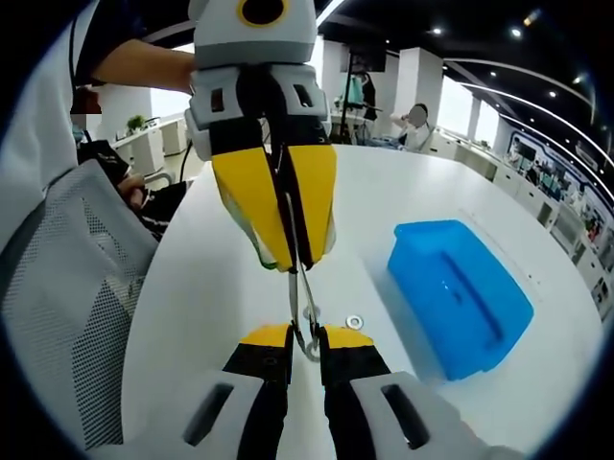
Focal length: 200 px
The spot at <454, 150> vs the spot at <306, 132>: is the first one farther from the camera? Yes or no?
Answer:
yes
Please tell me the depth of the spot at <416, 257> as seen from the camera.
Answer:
Around 0.17 m.
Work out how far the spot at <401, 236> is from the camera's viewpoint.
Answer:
Depth: 0.19 m.
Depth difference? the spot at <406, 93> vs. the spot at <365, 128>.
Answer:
Around 0.91 m, I think.
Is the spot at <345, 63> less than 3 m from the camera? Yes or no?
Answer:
yes
